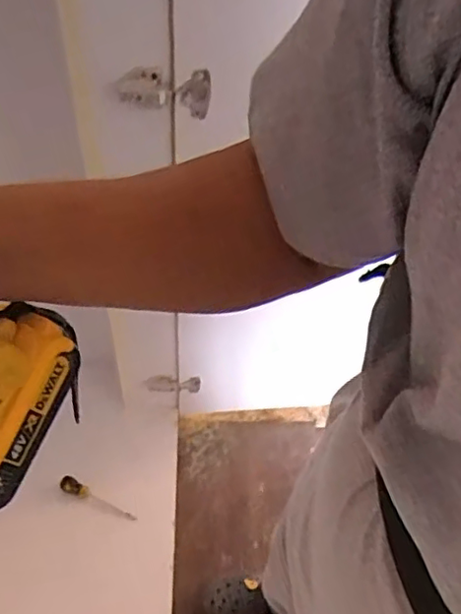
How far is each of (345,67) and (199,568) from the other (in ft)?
3.608

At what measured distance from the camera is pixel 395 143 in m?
0.249

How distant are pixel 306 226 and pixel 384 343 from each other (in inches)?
3.02

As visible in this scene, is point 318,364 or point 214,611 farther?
point 318,364

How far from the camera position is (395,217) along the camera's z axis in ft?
0.919

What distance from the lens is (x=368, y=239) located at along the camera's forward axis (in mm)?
324

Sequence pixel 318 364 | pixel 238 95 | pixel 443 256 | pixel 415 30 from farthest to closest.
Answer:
pixel 318 364
pixel 238 95
pixel 443 256
pixel 415 30

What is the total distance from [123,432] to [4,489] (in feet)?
3.138

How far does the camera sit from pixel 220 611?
1.117m

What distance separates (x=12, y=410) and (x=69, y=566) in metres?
0.942

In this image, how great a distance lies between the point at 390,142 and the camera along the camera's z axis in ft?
0.818

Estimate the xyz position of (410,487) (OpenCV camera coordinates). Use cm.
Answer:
(8.0, 8.2, 27.4)

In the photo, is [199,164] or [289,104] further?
[199,164]

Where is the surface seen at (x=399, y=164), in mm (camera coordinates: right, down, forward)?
(65, -54, 255)

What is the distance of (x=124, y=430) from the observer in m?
1.251

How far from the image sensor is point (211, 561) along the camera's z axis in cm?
118.4

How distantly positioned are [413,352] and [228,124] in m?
0.604

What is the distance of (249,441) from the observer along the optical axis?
1.424 metres

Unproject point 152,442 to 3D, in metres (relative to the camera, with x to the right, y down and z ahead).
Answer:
(-0.168, 0.291, 1.273)

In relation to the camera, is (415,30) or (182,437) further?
(182,437)

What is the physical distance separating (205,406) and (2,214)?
3.452 ft

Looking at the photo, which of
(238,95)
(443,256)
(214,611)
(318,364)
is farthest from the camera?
(318,364)

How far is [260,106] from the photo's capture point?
0.348 meters
